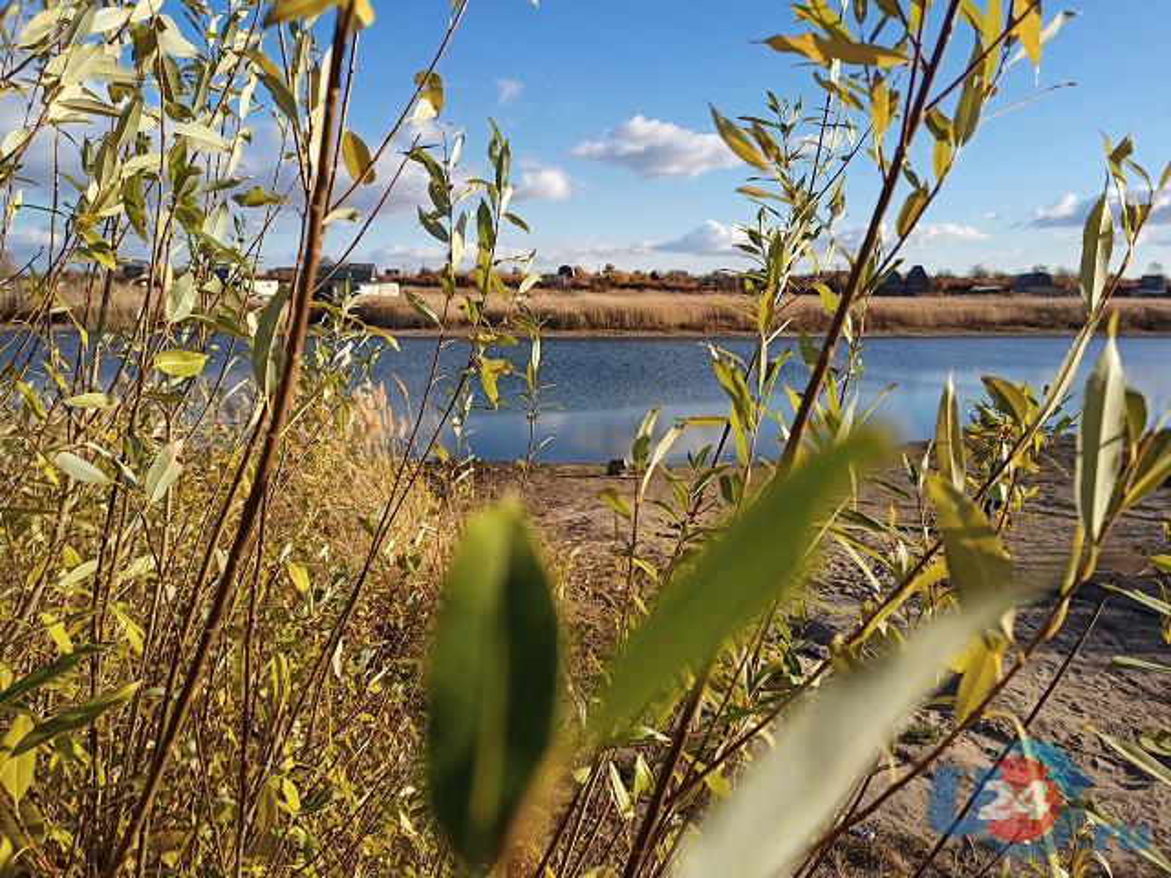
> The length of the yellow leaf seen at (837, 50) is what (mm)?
65 mm.
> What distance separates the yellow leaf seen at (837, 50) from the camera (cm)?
60.5 cm.
